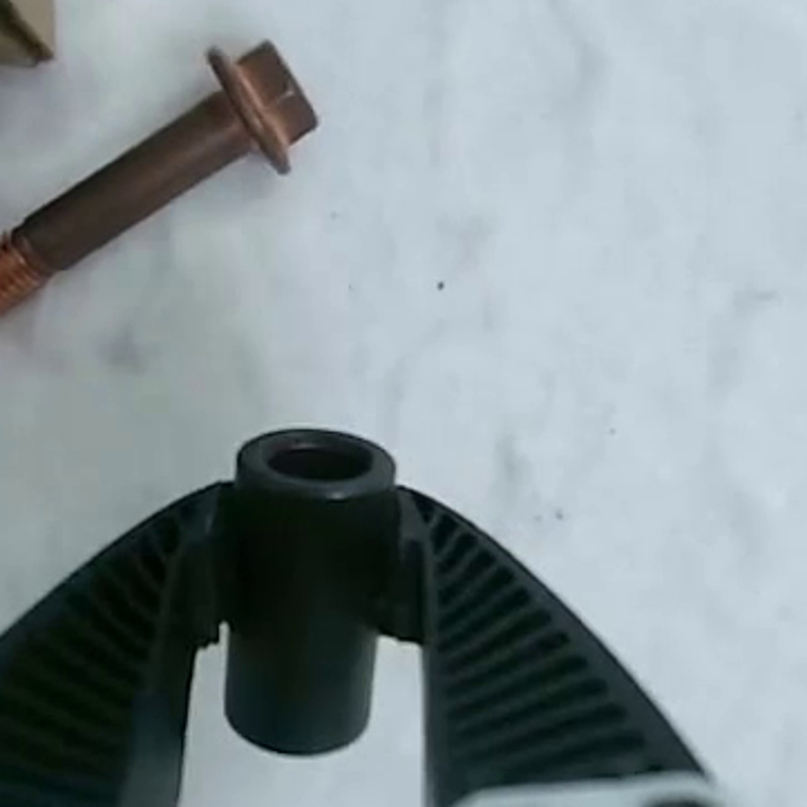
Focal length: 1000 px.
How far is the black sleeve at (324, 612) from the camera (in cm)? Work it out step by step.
Actual size ≈ 4.1 cm
Opposite edges: (324, 430), (324, 754)
Apparent size = 754 - 430 = 324 px
Depth = focal length * actual size / apparent size = 1000 * 4.1 / 324 = 12.7 cm
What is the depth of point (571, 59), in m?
0.156
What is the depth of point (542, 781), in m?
0.083
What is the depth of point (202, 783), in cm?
16.0
